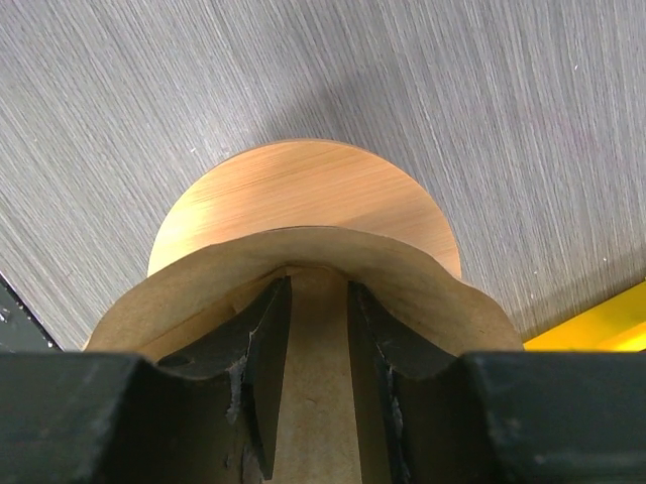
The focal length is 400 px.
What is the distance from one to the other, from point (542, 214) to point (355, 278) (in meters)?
0.227

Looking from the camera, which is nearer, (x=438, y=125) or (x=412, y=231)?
(x=412, y=231)

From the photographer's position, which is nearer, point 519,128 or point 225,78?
point 225,78

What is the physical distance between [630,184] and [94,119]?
15.30 inches

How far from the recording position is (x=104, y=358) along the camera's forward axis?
3.4 centimetres

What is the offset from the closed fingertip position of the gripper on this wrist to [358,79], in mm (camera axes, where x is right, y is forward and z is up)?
(25, 110, 125)

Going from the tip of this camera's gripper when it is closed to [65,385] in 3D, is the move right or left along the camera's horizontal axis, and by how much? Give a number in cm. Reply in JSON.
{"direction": "left", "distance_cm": 1.9}

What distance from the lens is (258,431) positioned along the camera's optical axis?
0.082 meters

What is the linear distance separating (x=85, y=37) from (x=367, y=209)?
0.224m

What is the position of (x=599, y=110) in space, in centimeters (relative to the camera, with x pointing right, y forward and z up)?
(19.4, 27.7, 9.3)

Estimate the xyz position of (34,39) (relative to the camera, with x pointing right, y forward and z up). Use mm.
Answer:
(-177, 240, 124)

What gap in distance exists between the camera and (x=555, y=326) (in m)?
0.339

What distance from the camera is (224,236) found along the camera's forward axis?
14.0 centimetres

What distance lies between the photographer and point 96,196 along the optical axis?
27.6 cm

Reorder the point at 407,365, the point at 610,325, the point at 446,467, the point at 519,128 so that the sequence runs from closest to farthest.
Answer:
the point at 446,467 < the point at 407,365 < the point at 519,128 < the point at 610,325

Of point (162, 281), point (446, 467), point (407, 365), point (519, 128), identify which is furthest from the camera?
point (519, 128)

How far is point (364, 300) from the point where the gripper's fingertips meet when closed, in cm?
3.5

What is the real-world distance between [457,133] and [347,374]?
7.84 inches

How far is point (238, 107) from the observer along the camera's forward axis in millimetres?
261

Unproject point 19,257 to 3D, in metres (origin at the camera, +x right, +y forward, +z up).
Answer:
(-0.225, 0.288, -0.012)

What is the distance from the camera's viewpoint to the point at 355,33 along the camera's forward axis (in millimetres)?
250

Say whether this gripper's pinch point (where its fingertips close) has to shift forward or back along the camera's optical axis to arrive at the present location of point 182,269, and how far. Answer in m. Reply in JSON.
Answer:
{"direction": "back", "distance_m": 0.041}

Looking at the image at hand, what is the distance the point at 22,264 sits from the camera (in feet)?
0.951

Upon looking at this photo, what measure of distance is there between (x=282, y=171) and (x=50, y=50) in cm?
21.2

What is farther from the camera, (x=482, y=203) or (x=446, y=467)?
(x=482, y=203)

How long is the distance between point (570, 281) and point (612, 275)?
0.035 m

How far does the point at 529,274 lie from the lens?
1.052 ft
